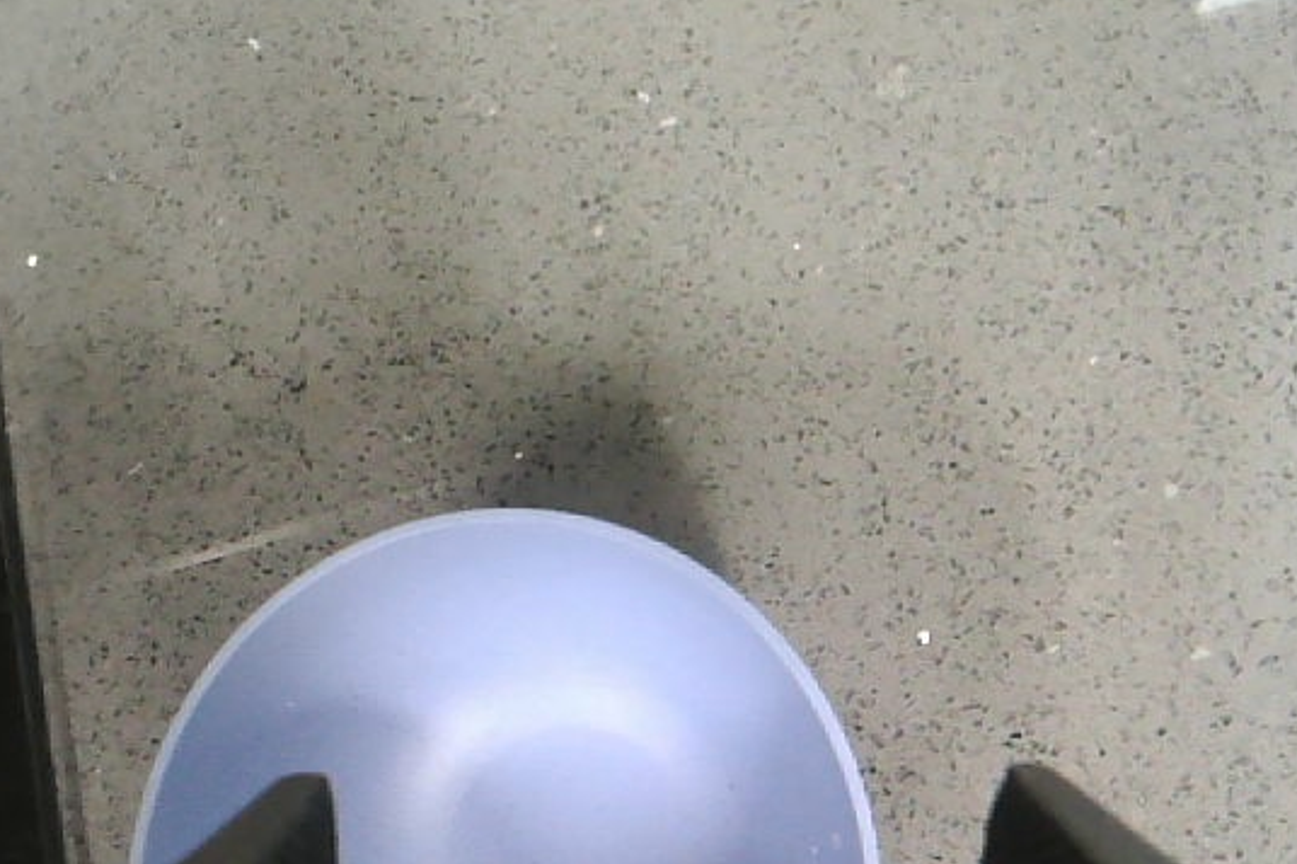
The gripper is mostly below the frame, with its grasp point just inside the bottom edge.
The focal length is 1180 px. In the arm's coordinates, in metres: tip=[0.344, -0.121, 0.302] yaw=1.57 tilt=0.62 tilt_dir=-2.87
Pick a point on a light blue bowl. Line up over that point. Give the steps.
Light blue bowl: at (521, 824)
Where the gripper would land: (801, 832)
Error right in the image ≈ -0.073 m
Error up in the image ≈ 0.003 m
Image right, in the arm's axes = (cos(yaw), sin(yaw)) = (cos(1.57), sin(1.57)) = (0.001, 1.000)
Image up, in the arm's axes = (-sin(yaw), cos(yaw)) = (-1.000, 0.001)
Move = error right × image right + error up × image up = -0.073 × (0.001, 1.000) + 0.003 × (-1.000, 0.001) = (-0.003, -0.073) m
Target = tip + move = (0.344, -0.121) + (-0.003, -0.073) = (0.341, -0.194) m
Length of the move = √((-0.003)² + (-0.073)²) = 0.073 m
Lined up already (within 0.02 m)? 0.073 ≥ 0.02, so no
